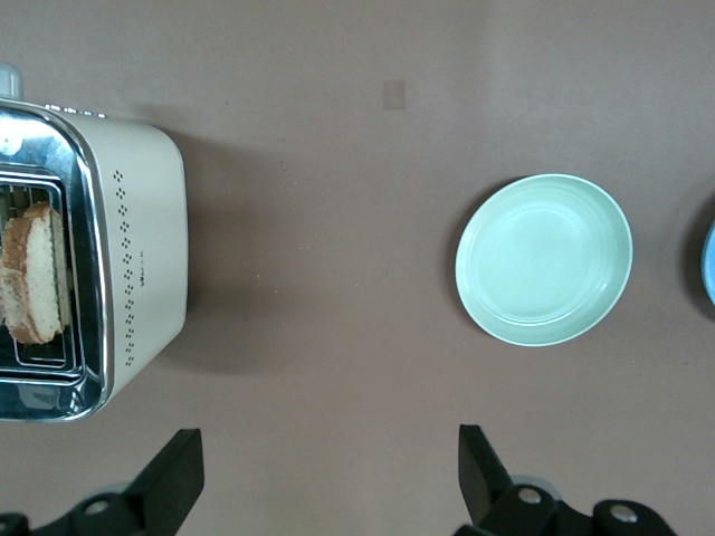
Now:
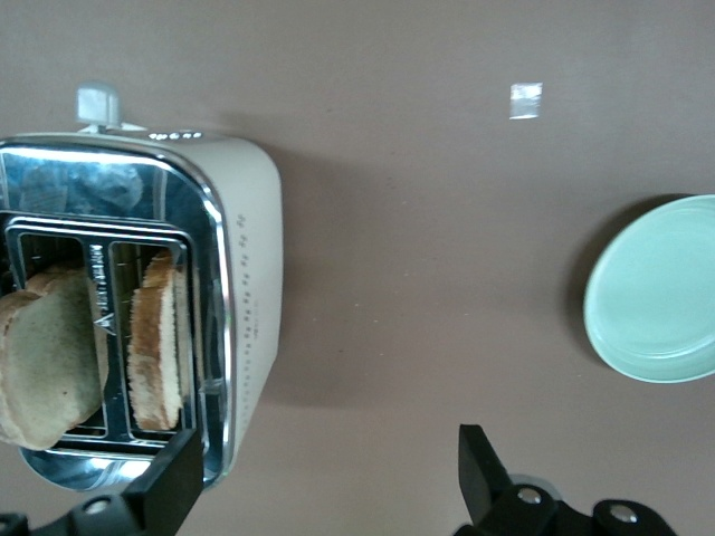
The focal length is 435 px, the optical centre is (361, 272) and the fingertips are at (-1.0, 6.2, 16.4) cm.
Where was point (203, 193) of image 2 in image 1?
[74, 145]
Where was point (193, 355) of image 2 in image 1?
[70, 286]
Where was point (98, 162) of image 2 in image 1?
out of view
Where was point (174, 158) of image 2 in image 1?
[57, 120]
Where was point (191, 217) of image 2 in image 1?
[64, 164]
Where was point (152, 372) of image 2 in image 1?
[18, 283]
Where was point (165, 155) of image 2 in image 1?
[50, 118]
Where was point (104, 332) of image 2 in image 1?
out of view
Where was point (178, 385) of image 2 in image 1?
[58, 311]
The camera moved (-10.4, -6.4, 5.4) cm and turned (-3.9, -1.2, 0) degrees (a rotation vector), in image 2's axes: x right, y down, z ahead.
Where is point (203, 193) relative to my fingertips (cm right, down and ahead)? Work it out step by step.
Same point in image 1: (74, 145)
Lens distortion: small
Corrected for the turn = (74, 145) rotated by (3.9, 1.2, 0) degrees = (81, 114)
Parallax in x = 81 - 203 = -122 px
Pixels from centre = 81 - 361 = -280 px
Depth = (focal length · move right - pixels from centre · move ahead) / parallax = (435 · (-10.4) - (-280) · 5.4) / (-122) = (-4524 - (-1512)) / (-122) = -3012 / (-122) = 24.7 cm
Right of the camera = (x - centre x) · depth / focal length = (203 - 361) · 24.7 / 435 = -9.0 cm
Down from the camera = (y - centre y) · depth / focal length = (193 - 272) · 24.7 / 435 = -4.5 cm
From the fingertips = (right, down, depth) - fingertips = (-9.0, -4.5, 24.7) - (-1.0, 6.2, 16.4) = (-8.0, -10.7, 8.3) cm
Between the fingers? no
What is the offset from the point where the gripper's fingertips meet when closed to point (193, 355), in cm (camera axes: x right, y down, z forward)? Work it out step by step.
Same point in image 1: (70, 286)
Lens distortion: small
Corrected for the turn = (70, 286) rotated by (3.9, 1.2, 0) degrees = (83, 256)
Parallax in x = 83 - 193 = -110 px
Pixels from centre = 83 - 361 = -278 px
Depth = (focal length · move right - pixels from centre · move ahead) / parallax = (435 · (-10.4) - (-278) · 5.4) / (-110) = (-4524 - (-1501.2)) / (-110) = -3022.8 / (-110) = 27.5 cm
Right of the camera = (x - centre x) · depth / focal length = (193 - 361) · 27.5 / 435 = -10.6 cm
Down from the camera = (y - centre y) · depth / focal length = (355 - 272) · 27.5 / 435 = 5.2 cm
From the fingertips = (right, down, depth) - fingertips = (-10.6, 5.2, 27.5) - (-1.0, 6.2, 16.4) = (-9.6, -1.0, 11.1) cm
Between the fingers? no
